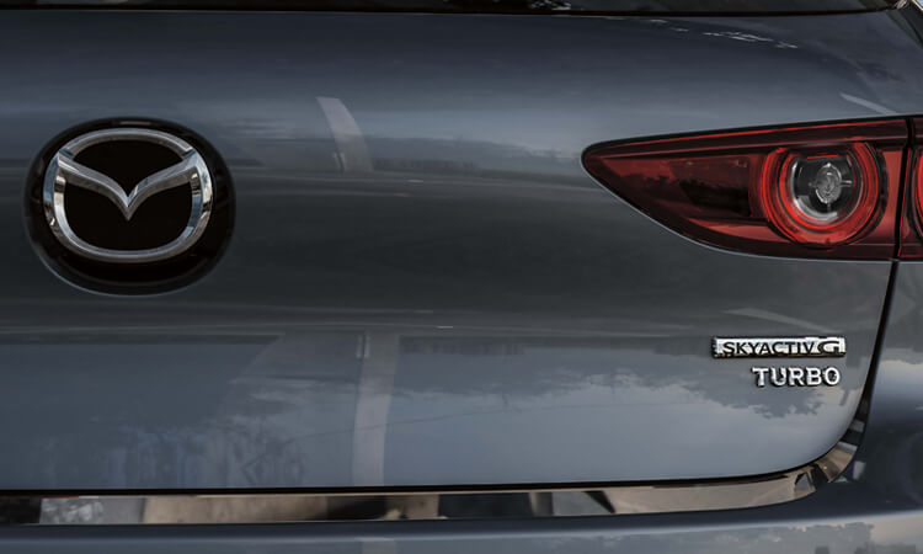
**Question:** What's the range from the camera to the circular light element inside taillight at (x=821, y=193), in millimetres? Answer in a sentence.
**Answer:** From the viewpoint of this photo, the circular light element inside taillight at (x=821, y=193) is 1381 millimetres away.

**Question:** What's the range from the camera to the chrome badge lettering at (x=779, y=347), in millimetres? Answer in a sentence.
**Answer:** From the viewpoint of this photo, the chrome badge lettering at (x=779, y=347) is 1378 millimetres away.

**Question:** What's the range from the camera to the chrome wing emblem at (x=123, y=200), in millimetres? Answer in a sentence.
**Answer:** From the viewpoint of this photo, the chrome wing emblem at (x=123, y=200) is 1298 millimetres away.

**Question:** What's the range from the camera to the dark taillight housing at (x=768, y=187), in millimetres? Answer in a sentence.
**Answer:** From the viewpoint of this photo, the dark taillight housing at (x=768, y=187) is 1378 millimetres away.

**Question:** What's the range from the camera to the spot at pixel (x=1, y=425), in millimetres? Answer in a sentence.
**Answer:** From the viewpoint of this photo, the spot at pixel (x=1, y=425) is 1344 millimetres away.

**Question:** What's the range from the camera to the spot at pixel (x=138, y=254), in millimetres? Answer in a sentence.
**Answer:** From the viewpoint of this photo, the spot at pixel (x=138, y=254) is 1314 millimetres away.

